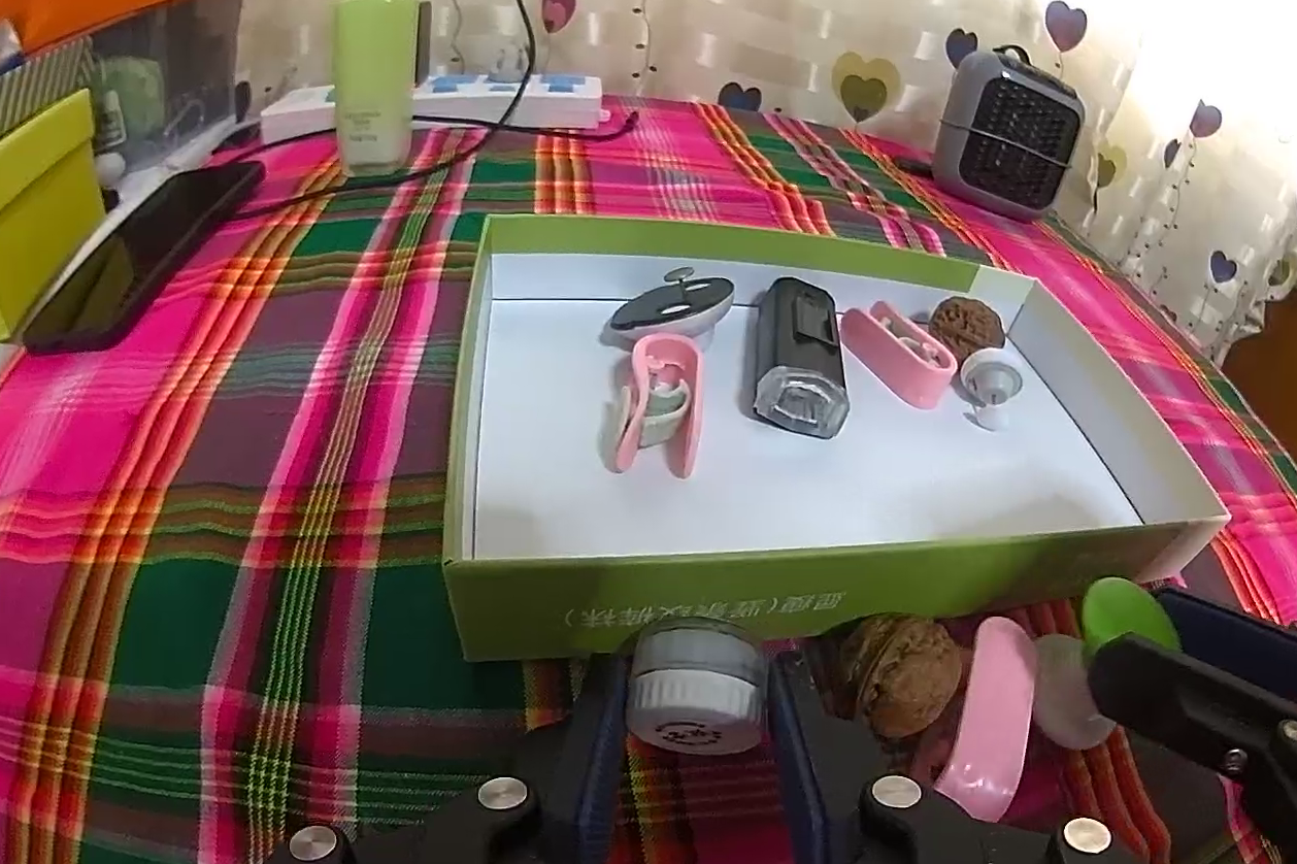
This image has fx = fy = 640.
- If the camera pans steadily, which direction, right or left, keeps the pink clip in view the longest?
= right
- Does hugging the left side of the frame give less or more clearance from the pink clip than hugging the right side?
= more
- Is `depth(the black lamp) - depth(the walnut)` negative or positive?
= positive
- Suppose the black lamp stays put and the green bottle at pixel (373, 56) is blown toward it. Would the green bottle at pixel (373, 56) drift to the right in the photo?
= yes
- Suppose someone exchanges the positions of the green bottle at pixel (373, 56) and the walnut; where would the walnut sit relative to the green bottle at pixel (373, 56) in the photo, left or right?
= left
